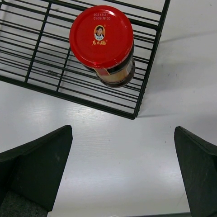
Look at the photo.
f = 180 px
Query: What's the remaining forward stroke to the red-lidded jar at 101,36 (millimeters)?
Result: about 88 millimeters
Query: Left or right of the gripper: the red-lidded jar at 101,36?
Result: left
